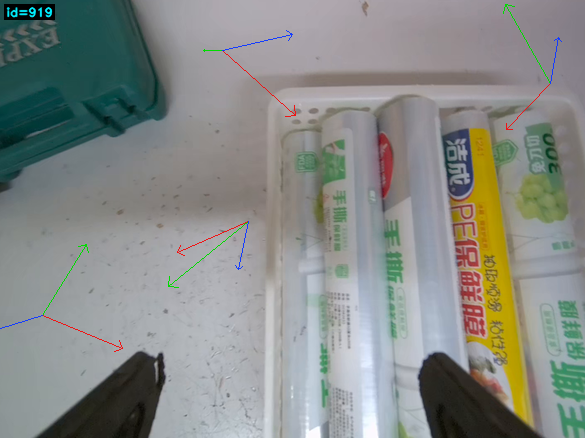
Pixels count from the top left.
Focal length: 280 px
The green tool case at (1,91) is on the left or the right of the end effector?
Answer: left
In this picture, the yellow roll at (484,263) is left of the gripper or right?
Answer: right
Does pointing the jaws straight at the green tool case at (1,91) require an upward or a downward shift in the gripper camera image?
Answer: up
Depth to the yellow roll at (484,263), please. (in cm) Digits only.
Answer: 20.1
